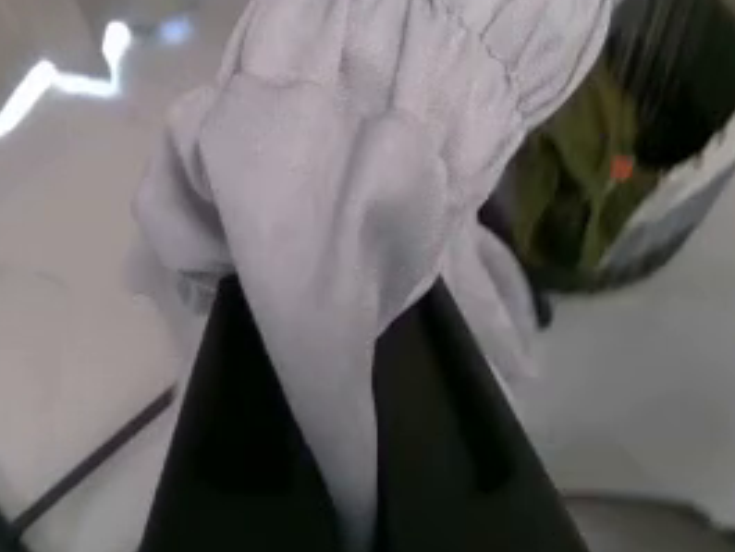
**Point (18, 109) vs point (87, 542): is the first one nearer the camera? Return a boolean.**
false

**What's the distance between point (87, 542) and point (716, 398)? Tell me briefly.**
I get 0.81 m.

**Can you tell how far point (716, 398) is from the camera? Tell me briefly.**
Depth: 1.21 m.

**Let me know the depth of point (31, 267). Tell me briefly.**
It's roughly 1.32 m from the lens.

